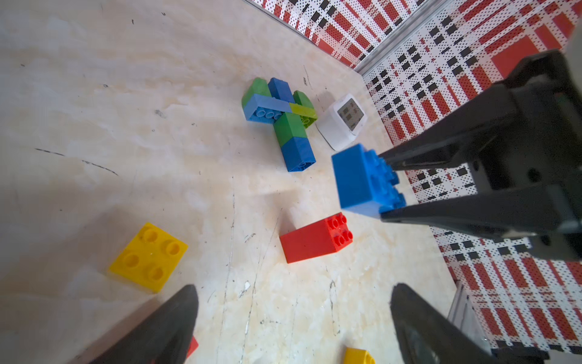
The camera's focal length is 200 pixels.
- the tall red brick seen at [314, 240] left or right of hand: right
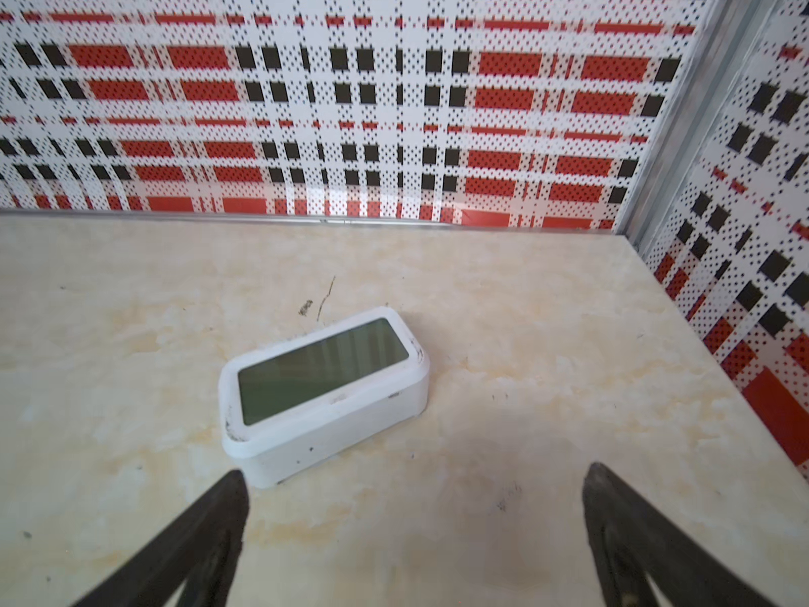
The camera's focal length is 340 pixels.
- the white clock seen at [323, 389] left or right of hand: left
